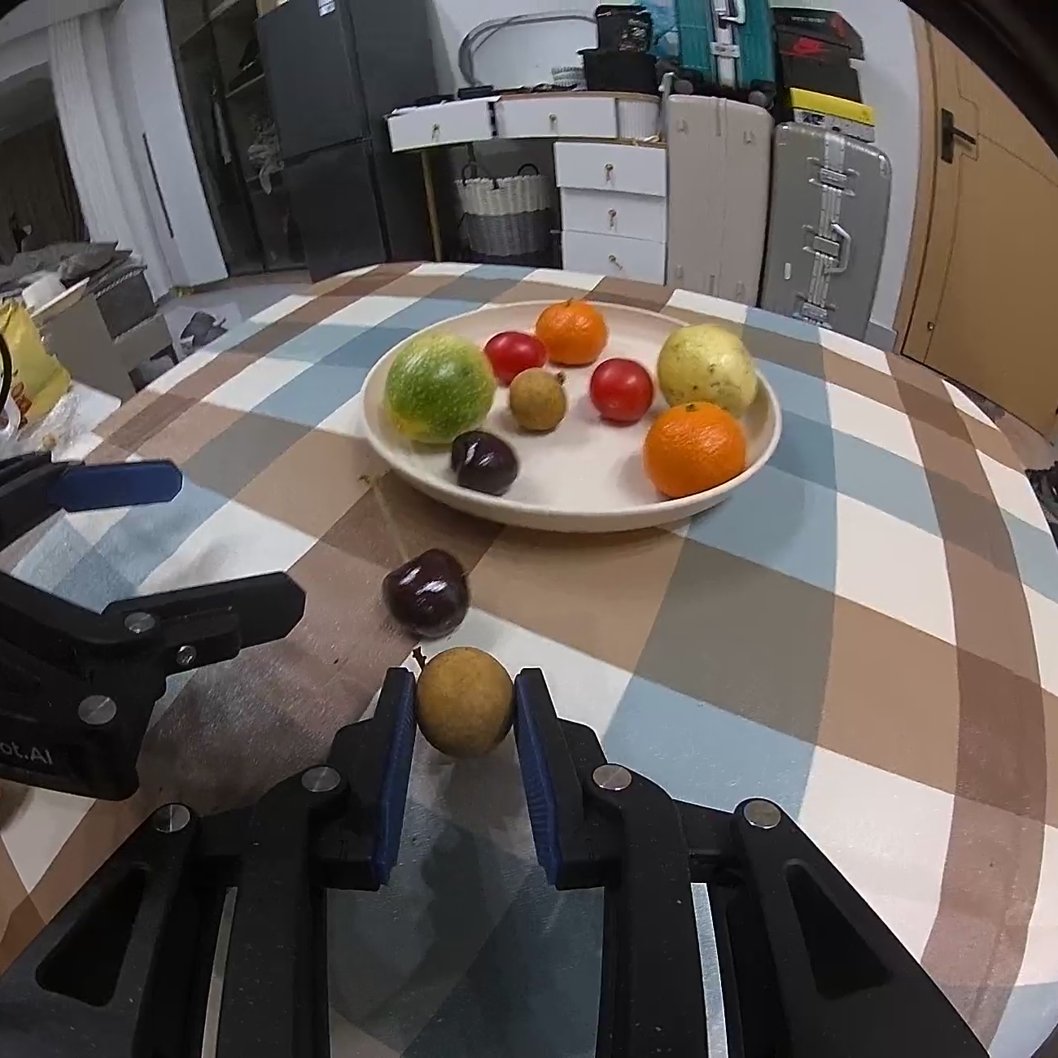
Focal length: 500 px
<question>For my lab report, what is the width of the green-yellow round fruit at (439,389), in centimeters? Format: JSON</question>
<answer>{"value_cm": 5.0}</answer>
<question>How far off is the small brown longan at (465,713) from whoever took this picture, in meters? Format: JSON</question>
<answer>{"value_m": 0.111}</answer>
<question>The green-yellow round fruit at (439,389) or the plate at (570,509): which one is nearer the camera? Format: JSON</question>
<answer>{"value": "plate"}</answer>
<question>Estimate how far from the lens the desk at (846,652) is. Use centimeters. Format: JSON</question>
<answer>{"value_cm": 14.4}</answer>
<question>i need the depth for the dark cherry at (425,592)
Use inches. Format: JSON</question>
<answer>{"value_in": 6.4}</answer>
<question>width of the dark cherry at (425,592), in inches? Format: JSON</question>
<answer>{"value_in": 1.1}</answer>
